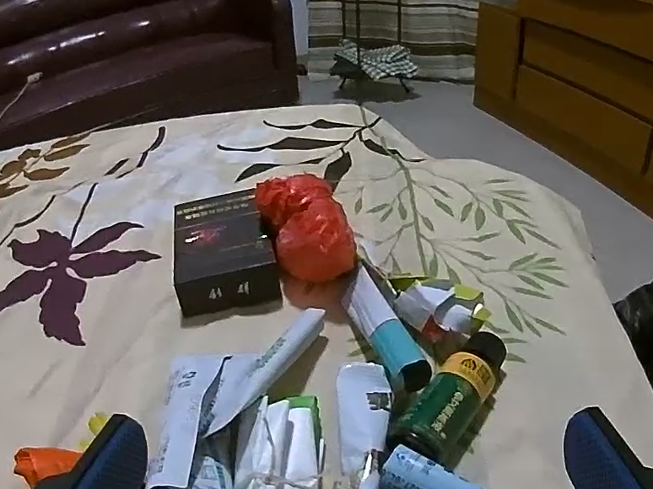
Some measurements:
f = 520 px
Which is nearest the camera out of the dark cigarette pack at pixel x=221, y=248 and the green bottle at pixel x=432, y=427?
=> The green bottle is nearer the lens.
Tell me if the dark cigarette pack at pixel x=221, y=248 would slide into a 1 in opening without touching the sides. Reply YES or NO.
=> NO
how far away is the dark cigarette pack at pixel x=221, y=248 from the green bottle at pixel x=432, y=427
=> Best guess: 0.16 m.
